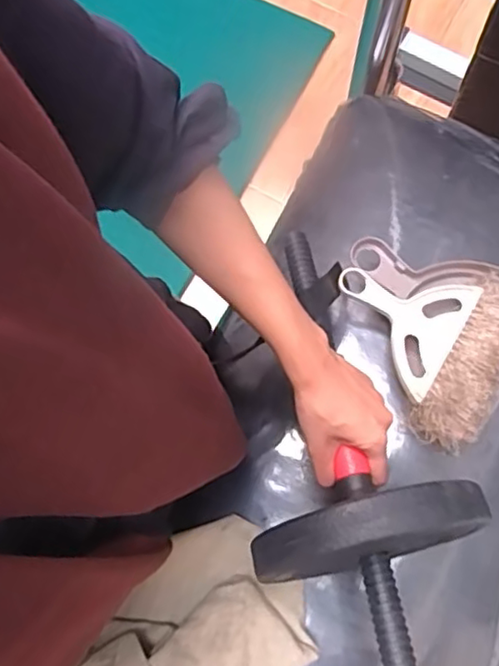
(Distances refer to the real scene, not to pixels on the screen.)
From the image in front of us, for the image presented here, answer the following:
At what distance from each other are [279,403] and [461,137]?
37.3 centimetres

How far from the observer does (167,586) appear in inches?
20.77

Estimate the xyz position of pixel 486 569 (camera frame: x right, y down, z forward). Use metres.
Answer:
(0.214, 0.210, 0.538)

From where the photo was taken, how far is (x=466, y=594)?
53.2cm

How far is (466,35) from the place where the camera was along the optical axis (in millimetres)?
1413

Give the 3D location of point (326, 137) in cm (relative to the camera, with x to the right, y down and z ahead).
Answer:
(9.7, -23.8, 73.6)

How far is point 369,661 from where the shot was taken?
0.51 m

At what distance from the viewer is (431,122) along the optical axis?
2.307 feet

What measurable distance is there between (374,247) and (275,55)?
1.04 m

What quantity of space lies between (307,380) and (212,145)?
180mm

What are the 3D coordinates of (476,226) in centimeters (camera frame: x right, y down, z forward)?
(23.8, -11.2, 62.4)

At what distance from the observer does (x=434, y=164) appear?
0.66 m

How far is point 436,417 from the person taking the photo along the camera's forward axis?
522 mm

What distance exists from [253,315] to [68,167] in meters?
0.23

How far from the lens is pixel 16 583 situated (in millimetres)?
220

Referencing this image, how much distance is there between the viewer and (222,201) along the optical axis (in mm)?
389
